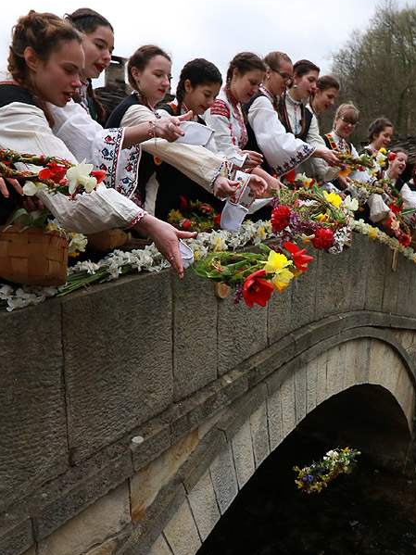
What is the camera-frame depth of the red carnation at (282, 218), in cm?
309.4
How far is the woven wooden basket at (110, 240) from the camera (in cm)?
258.2
